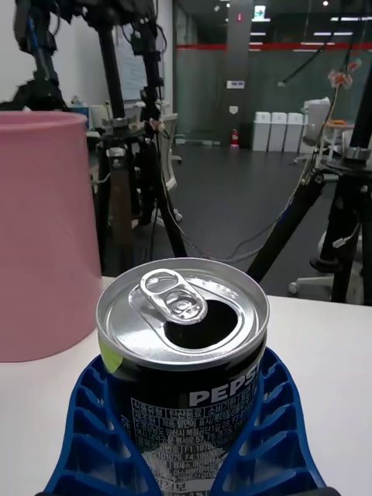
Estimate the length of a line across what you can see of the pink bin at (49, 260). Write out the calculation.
True span ≈ 25.4 cm
Edges: (49, 112), (49, 355)
Span in pixels = 355 − 112 = 243 px
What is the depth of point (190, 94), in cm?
635.1
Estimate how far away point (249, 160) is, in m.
5.351
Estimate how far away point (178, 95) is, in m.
6.437
